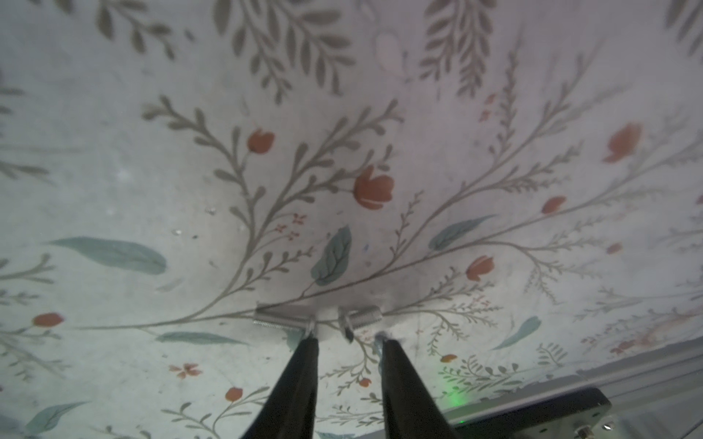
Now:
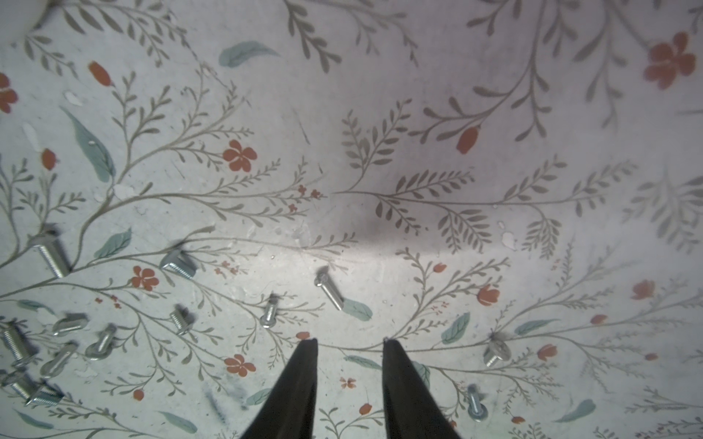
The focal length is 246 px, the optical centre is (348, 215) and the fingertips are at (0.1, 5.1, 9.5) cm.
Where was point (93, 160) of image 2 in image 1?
out of view
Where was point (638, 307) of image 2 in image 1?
[610, 176]
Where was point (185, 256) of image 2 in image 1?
out of view
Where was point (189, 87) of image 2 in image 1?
out of view
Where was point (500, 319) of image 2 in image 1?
[403, 230]
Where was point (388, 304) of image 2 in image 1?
[188, 236]
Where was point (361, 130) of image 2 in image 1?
out of view
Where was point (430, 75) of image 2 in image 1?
out of view
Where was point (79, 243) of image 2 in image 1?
out of view
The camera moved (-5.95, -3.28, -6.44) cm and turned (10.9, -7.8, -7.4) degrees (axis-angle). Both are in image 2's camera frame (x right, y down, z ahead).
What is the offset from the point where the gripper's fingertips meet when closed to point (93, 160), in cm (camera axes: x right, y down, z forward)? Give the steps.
Match in image 1: out of view, so can't triangulate
Estimated depth ~ 11.5 cm
Right of the camera ~ -12.0 cm
Down from the camera ~ -2.4 cm
From the fingertips = (right, down, depth) - fingertips = (-12.0, -2.4, 11.5) - (0.1, 5.1, 9.5) = (-12.1, -7.5, 2.0) cm
Would closing now pinch that exact spot? no
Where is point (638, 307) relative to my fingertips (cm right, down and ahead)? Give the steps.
Match in image 1: (610, 176)
Lens distortion: small
Corrected for the turn = (610, 176) rotated by (-10.9, 7.8, 7.4) degrees = (695, 263)
Shift in x = 695 - 638 = 57 px
Pixels from centre = 695 - 348 = 347 px
Depth = (focal length * move right - pixels from centre * move ahead) / shift = (246 * (-5.95) - 347 * (-6.44)) / 57 = (-1463.7 - (-2234.68)) / 57 = 770.98 / 57 = 13.5 cm
Right of the camera ~ 15.9 cm
Down from the camera ~ 4.8 cm
From the fingertips = (right, down, depth) - fingertips = (15.9, 4.8, 13.5) - (0.1, 5.1, 9.5) = (15.8, -0.3, 4.0) cm
Would closing now pinch that exact spot? no
